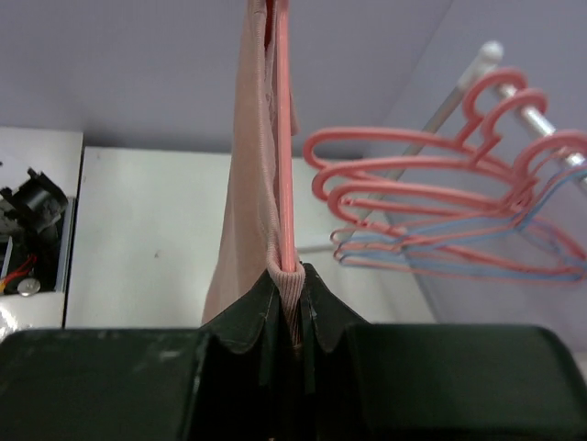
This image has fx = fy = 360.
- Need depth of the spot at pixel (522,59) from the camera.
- Close to 62.1 centimeters.
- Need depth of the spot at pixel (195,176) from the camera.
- Close to 82.1 centimeters.
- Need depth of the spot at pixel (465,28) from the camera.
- Close to 72.8 centimeters.
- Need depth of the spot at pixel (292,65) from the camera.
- Close to 78.4 centimeters.
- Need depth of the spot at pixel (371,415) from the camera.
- Close to 3.7 centimeters.
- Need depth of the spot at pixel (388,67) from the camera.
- Close to 85.1 centimeters.
